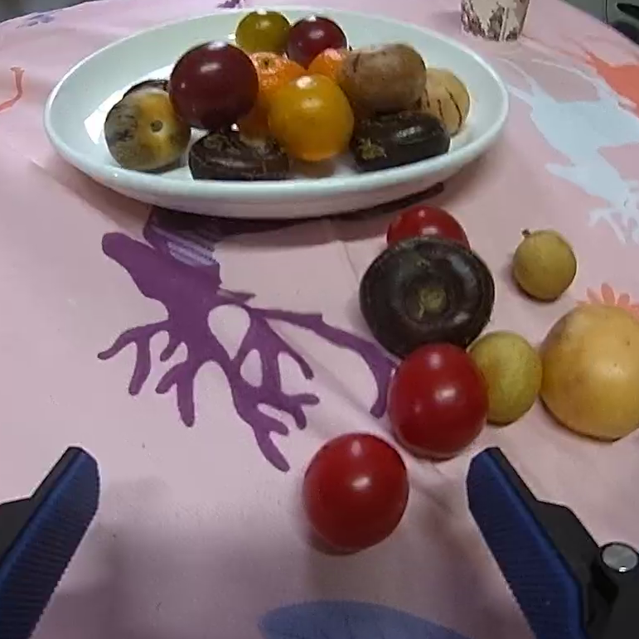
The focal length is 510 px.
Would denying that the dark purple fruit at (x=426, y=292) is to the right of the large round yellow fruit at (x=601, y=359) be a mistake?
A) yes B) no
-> B
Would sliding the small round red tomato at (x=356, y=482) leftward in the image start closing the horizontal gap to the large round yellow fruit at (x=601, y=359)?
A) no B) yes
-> A
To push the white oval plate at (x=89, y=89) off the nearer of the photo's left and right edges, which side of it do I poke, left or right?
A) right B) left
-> A
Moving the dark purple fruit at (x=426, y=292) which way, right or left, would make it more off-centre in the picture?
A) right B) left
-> A
